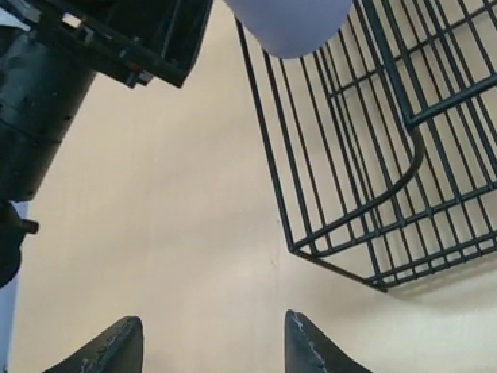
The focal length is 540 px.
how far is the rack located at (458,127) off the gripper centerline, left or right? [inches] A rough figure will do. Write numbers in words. Right by eight inches
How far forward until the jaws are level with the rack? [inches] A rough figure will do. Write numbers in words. Twelve inches
